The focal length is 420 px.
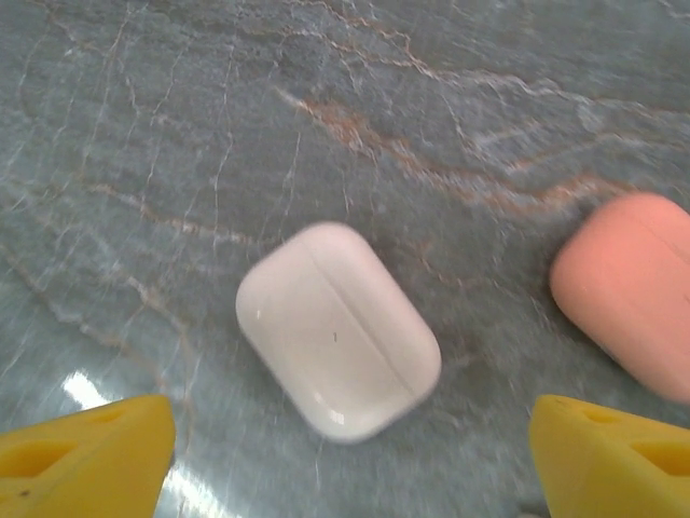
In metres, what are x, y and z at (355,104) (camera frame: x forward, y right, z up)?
(0.138, 0.002, 0.050)

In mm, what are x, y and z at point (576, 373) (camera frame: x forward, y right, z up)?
(135, 73, -38)

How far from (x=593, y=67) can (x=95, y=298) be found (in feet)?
0.59

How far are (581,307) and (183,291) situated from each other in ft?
0.40

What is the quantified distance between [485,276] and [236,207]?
0.275 ft

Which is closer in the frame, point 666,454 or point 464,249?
point 666,454

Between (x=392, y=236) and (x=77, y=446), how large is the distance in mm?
98

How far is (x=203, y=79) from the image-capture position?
13.9cm

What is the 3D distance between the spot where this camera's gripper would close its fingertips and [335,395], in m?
0.02

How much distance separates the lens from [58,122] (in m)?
0.14

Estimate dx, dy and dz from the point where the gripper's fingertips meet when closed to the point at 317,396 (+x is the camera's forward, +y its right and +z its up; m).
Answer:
(0.025, -0.009, -0.004)

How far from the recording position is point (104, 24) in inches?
5.49

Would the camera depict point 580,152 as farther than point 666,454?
Yes

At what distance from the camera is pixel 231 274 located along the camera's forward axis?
0.14 meters

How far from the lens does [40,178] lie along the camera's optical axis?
13.8 centimetres

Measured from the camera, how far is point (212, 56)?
0.456ft

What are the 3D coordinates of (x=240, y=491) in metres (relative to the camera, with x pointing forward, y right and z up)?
(0.134, -0.035, -0.076)

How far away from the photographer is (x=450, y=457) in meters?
0.13

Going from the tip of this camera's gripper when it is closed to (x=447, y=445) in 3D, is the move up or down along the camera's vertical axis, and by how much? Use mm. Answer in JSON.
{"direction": "down", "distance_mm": 26}

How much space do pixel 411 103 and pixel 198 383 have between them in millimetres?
114

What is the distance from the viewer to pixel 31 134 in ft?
0.45

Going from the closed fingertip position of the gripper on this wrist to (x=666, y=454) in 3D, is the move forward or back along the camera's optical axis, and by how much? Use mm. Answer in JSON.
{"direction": "back", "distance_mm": 23}

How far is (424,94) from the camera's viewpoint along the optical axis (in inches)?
5.45

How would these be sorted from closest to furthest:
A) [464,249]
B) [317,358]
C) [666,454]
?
[666,454], [317,358], [464,249]

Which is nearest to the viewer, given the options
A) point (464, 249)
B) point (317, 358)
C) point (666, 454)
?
point (666, 454)

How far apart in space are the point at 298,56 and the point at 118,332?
108 millimetres

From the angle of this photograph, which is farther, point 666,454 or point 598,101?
point 598,101
